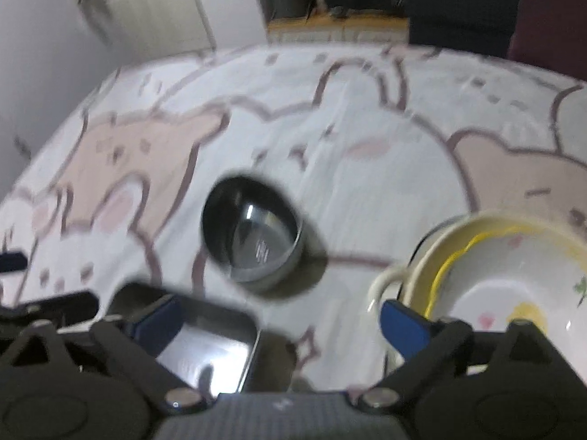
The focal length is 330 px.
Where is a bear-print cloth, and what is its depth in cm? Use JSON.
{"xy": [382, 142], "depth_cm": 35.9}
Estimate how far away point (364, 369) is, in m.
0.23
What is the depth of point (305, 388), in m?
0.23
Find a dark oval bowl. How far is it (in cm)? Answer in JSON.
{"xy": [253, 233], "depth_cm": 32.1}
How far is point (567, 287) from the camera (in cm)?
17.4
